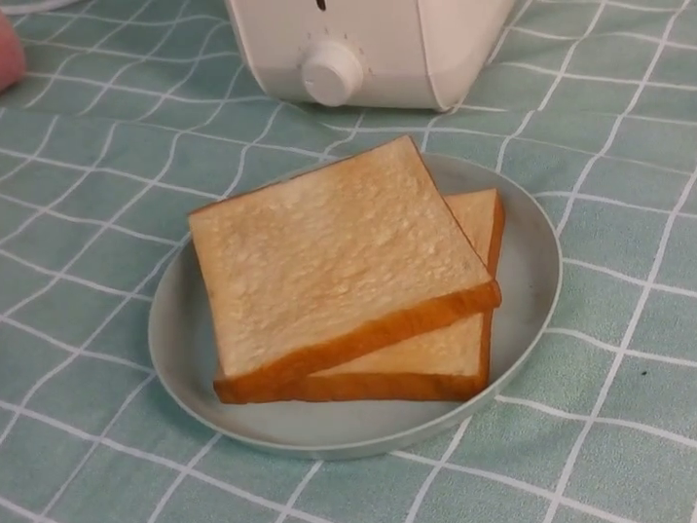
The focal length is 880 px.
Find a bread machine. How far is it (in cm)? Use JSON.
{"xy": [374, 53], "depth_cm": 46.1}
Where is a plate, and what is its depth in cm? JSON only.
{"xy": [305, 429], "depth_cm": 36.5}
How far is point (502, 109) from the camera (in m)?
0.494
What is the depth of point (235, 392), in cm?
36.9
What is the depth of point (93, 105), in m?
0.568
